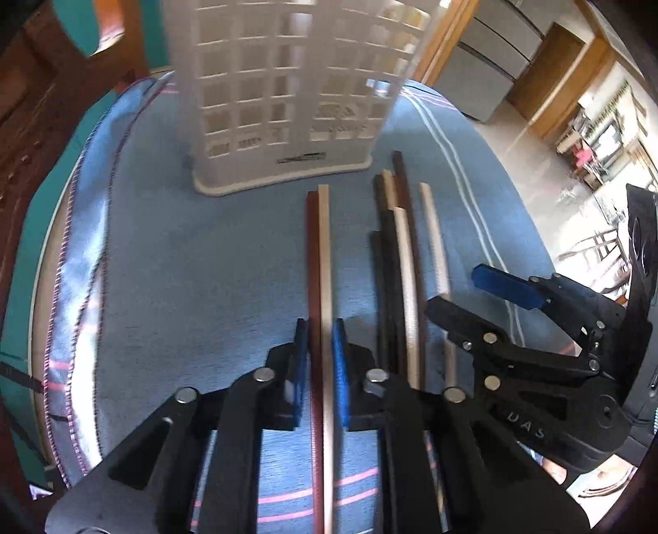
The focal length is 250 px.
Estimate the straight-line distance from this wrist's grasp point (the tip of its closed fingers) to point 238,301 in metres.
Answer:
0.046

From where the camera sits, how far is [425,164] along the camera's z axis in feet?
0.667

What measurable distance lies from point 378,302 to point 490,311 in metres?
0.092

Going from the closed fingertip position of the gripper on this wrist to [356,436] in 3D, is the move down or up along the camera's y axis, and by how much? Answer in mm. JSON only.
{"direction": "down", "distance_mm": 56}

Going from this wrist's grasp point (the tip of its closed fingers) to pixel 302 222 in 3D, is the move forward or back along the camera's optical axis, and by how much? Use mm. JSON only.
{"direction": "forward", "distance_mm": 27}

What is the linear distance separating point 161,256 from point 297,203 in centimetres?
9.4

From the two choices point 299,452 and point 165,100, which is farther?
point 165,100

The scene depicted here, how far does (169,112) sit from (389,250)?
0.230 m

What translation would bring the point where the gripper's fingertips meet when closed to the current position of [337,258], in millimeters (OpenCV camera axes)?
(11, -37, 17)

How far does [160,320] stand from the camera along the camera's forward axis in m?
0.115

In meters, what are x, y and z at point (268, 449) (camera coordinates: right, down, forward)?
(-0.026, 0.095, 0.100)

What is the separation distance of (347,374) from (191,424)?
0.172 ft

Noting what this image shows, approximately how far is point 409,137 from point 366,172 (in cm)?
8.1

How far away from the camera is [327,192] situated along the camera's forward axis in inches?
6.73

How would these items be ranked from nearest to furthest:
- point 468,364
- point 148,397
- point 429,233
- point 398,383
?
point 398,383, point 148,397, point 468,364, point 429,233

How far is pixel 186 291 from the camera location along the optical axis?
0.414ft

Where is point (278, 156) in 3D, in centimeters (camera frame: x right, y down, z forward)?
(-2.7, -7.1, 15.5)

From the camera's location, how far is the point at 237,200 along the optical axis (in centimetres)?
15.6

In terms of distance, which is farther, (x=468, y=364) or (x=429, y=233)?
(x=429, y=233)

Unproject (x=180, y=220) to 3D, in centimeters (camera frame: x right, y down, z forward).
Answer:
(-8.9, -2.7, 14.1)

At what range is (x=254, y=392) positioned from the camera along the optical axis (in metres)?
0.066

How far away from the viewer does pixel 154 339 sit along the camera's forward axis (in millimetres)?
110

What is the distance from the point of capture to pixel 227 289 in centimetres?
13.2

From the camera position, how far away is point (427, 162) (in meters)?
0.205

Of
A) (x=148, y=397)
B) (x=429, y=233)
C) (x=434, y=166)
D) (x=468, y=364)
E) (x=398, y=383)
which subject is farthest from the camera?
(x=434, y=166)

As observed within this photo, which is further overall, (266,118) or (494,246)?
(494,246)

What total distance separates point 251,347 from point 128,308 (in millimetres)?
77
